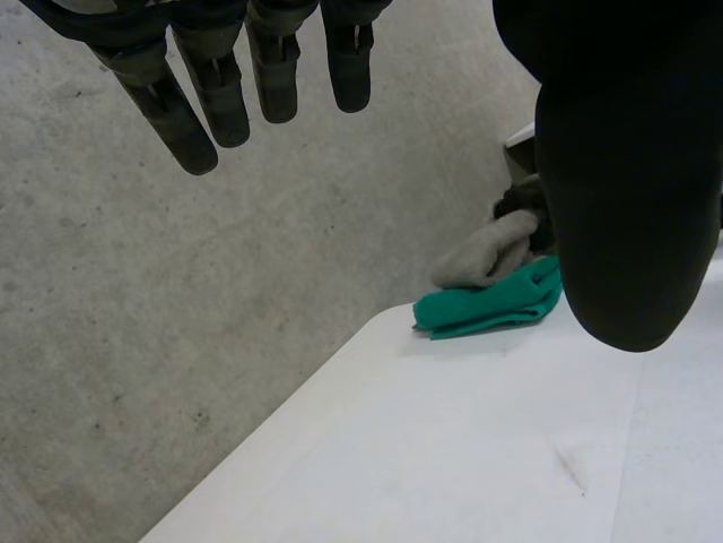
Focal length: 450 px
Prompt: Work out how far the grey cloth at (480, 255) is from the camera's viewpoint. Report lengths in cm. Digits only.
Response: 68.6

Prompt: Work out how far the surface at (485, 207) is from the camera's viewpoint. Report lengths in cm. Digits only.
Response: 128.4

Prompt: Taking the surface at (486, 290) as the reference, how far behind it is the surface at (367, 118) in depth? Report lengths in cm. Digits only.
Response: 33.8

Prompt: When you look at this picture and think about how far things are from the camera, which would you say is nearer, the green cloth at (487, 311) or the surface at (270, 95)?
Response: surface at (270, 95)

Prompt: What is the depth value of the surface at (511, 317)? Report lengths in cm. Digits only.
Response: 60.9

Prompt: How far does the green cloth at (487, 311) sit from the surface at (367, 118)? Report lengths in cm. Digits only.
Response: 55.6

Prompt: Let me know the depth of the surface at (418, 294). Report lengths in cm. Digits only.
Response: 101.5

